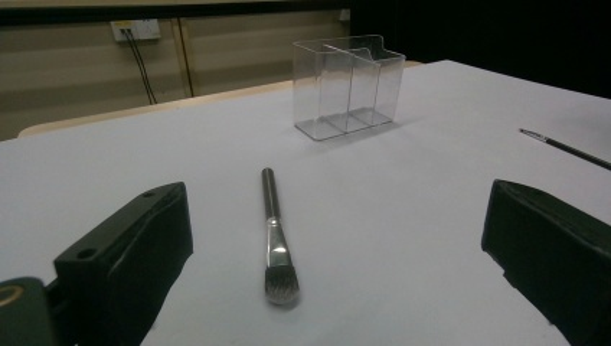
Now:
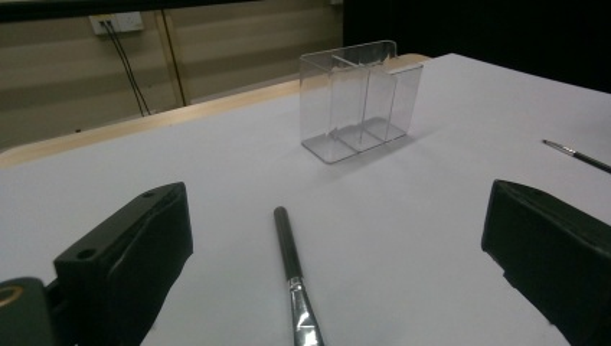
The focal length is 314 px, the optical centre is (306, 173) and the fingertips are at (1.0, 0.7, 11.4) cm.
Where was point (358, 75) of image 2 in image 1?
[346, 62]
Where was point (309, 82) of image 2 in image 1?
[301, 67]
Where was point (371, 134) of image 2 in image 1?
[358, 119]
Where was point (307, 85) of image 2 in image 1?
[300, 69]
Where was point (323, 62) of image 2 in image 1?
[314, 47]
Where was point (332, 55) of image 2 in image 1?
[323, 44]
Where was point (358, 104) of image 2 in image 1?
[346, 90]
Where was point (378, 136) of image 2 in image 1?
[365, 121]
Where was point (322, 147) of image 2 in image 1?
[312, 128]
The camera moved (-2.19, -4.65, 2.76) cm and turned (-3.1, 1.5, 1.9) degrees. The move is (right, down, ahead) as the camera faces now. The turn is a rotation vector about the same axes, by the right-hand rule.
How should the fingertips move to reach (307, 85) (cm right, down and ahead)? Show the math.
In image 1: (300, 69)
Lens distortion: small
Without the rotation = (300, 69) rotated by (3.1, -1.5, -1.9) degrees = (288, 50)
Parallax in y = 50 - 85 = -35 px
Pixels from centre = 50 - 173 = -123 px
Depth = (focal length * move down - pixels from centre * move ahead) / parallax = (314 * (-4.65) - (-123) * 2.76) / (-35) = (-1460.1 - (-339.48)) / (-35) = -1120.62 / (-35) = 32.0 cm
Right of the camera = (x - centre x) * depth / focal length = (307 - 306) * 32.0 / 314 = 0.1 cm
Down from the camera = (y - centre y) * depth / focal length = (85 - 173) * 32.0 / 314 = -9.0 cm
From the fingertips = (right, down, depth) - fingertips = (0.1, -9.0, 32.0) - (1.0, 0.7, 11.4) = (-0.9, -9.7, 20.6) cm
Would the fingertips close on that exact spot? no
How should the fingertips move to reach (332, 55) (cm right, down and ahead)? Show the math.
In image 1: (323, 44)
Lens distortion: small
Without the rotation = (323, 44) rotated by (3.1, -1.5, -1.9) degrees = (310, 23)
Parallax in y = 23 - 55 = -32 px
Pixels from centre = 23 - 173 = -150 px
Depth = (focal length * move down - pixels from centre * move ahead) / parallax = (314 * (-4.65) - (-150) * 2.76) / (-32) = (-1460.1 - (-414)) / (-32) = -1046.1 / (-32) = 32.7 cm
Right of the camera = (x - centre x) * depth / focal length = (332 - 306) * 32.7 / 314 = 2.7 cm
Down from the camera = (y - centre y) * depth / focal length = (55 - 173) * 32.7 / 314 = -12.3 cm
From the fingertips = (right, down, depth) - fingertips = (2.7, -12.3, 32.7) - (1.0, 0.7, 11.4) = (1.7, -13.0, 21.3) cm
Would the fingertips close on that exact spot? no
